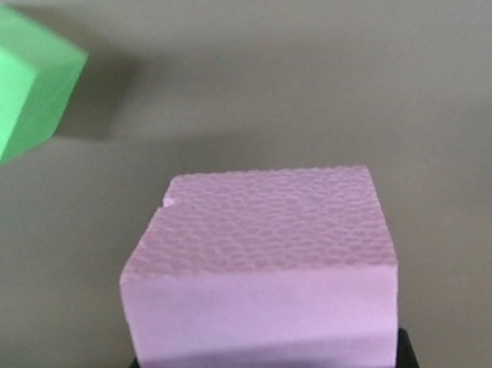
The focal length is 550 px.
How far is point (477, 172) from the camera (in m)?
0.340
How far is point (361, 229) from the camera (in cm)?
12.8
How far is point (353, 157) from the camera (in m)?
0.342
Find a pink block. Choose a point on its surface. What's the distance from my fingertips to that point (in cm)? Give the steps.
Where the fingertips would meet: at (279, 350), depth ≈ 16.4 cm
Pink block: at (260, 276), depth ≈ 11.2 cm
Forward = object depth − fingertip depth = 11.2 − 16.4 = -5.2 cm
Right of the fingertips ≈ 0.0 cm
Down from the fingertips ≈ -3.4 cm
Distance = √(forward² + right² + down²) = √((-5.2)² + 0.0² + (-3.4)²) = 6.2 cm
